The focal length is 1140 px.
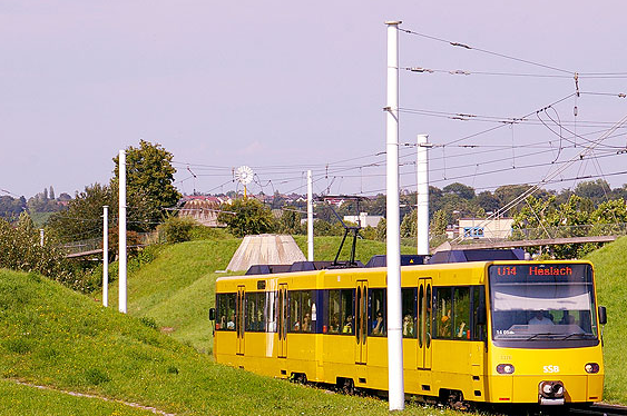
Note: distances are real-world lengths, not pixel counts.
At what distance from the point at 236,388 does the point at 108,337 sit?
22.1 ft

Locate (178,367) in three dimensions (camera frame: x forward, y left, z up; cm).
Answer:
(3379, 401, -476)

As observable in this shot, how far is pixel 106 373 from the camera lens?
107ft

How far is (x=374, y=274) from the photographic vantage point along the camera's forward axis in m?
29.6

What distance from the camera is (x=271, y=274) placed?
124 feet

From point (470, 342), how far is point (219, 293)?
19471 mm

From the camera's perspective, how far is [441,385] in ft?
85.6

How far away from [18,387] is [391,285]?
1110 centimetres

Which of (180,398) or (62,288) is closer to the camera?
(180,398)

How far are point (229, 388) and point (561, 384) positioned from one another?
10.6 m

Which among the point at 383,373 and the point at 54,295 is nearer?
the point at 383,373

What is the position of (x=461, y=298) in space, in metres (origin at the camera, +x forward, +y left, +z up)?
(25.14, -3.23, -1.99)

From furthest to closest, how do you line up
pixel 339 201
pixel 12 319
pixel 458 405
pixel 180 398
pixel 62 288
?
pixel 339 201 > pixel 62 288 > pixel 12 319 > pixel 180 398 > pixel 458 405

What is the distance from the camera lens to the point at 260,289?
38.4 metres

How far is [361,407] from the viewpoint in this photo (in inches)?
1055

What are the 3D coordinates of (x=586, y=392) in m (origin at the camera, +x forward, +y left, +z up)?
(24.28, -5.72, -3.87)

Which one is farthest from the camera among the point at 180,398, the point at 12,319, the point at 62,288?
the point at 62,288

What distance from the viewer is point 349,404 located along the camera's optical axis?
94.4 ft

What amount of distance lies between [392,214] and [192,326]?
50284 millimetres

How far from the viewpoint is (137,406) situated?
1191 inches

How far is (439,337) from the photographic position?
26116 mm

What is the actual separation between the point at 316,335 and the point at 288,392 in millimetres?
2814
